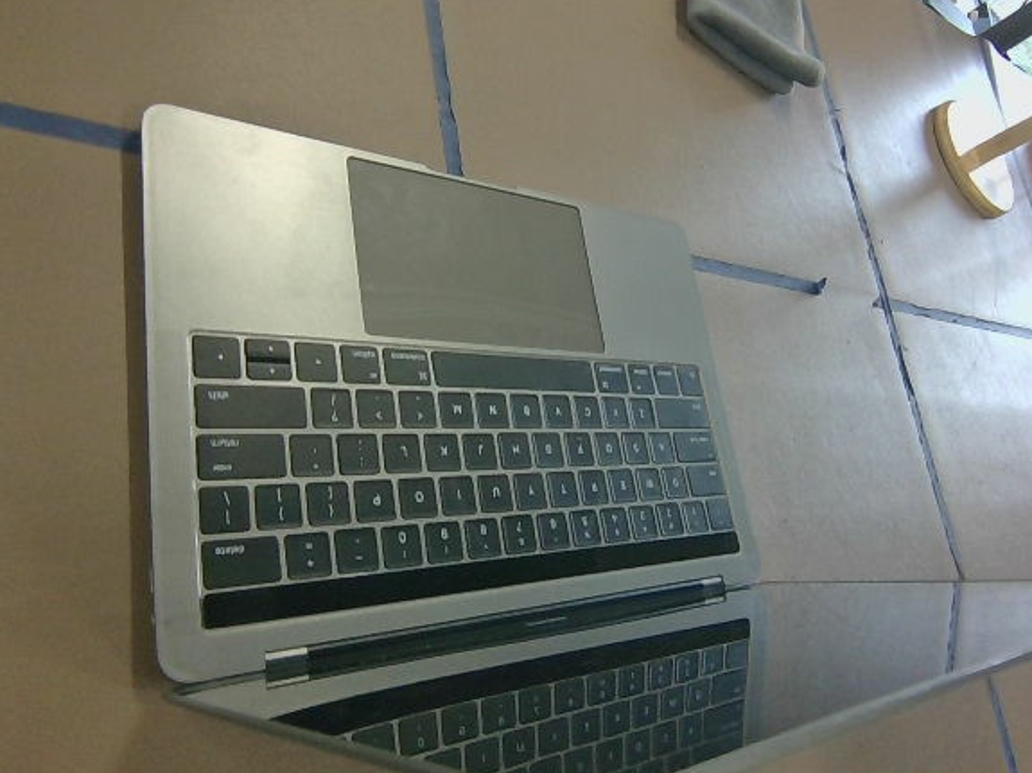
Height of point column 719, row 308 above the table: 0 mm
